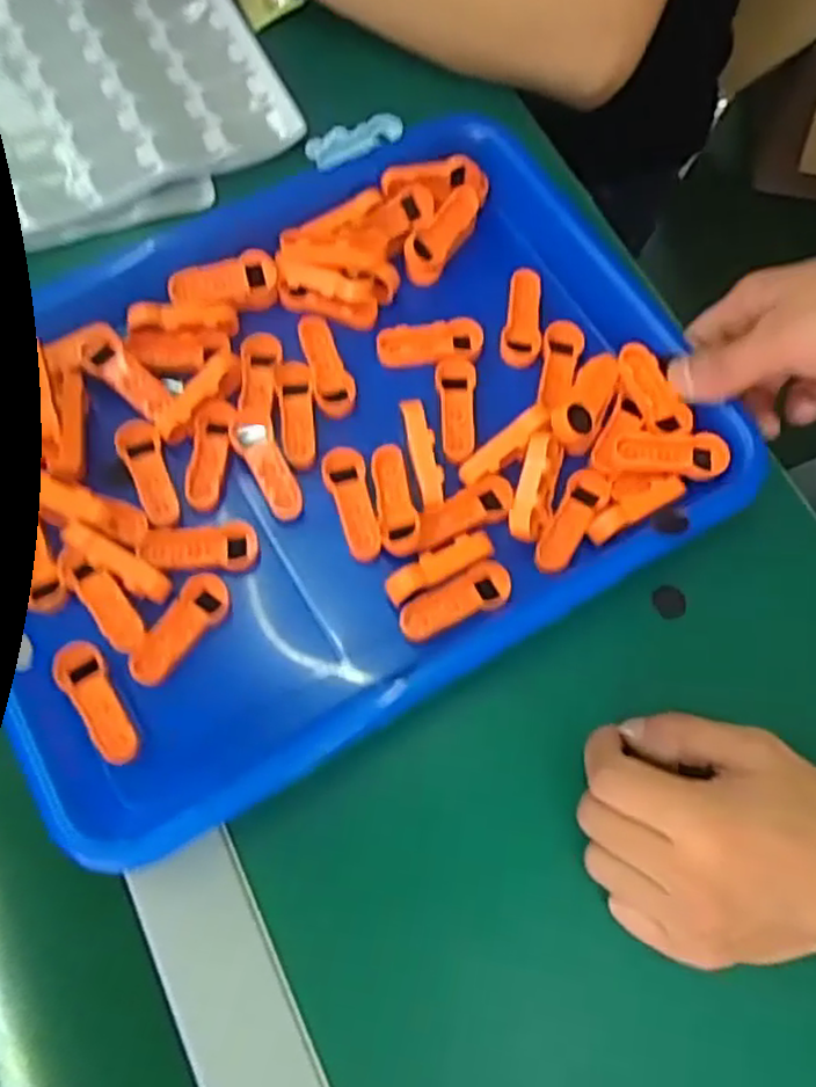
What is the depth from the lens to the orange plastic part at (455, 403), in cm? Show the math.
Opposite edges: (455, 356), (455, 463)
Real size parallel to the image plane ~ 5.1 cm
Size in the image = 463 - 356 = 107 px
Focal length ~ 810 px
Distance from the camera = focal length * real size / size in the image = 810 * 5.1 / 107 = 38.6 cm
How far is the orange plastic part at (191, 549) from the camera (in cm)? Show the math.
Opposite edges: (138, 546), (259, 546)
Real size parallel to the image plane ~ 5.2 cm
Size in the image = 259 - 138 = 121 px
Distance from the camera = focal length * real size / size in the image = 810 * 5.2 / 121 = 34.8 cm
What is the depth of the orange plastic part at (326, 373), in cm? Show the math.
Opposite edges: (315, 316), (342, 417)
Real size parallel to the image plane ~ 5.0 cm
Size in the image = sqrt((342 - 315)**2 + (417 - 316)**2) = 105 px
Distance from the camera = focal length * real size / size in the image = 810 * 5.0 / 105 = 38.6 cm
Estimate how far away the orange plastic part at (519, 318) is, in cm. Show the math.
Opposite edges: (521, 268), (521, 368)
Real size parallel to the image plane ~ 5.0 cm
Size in the image = 368 - 268 = 100 px
Distance from the camera = focal length * real size / size in the image = 810 * 5.0 / 100 = 40.5 cm
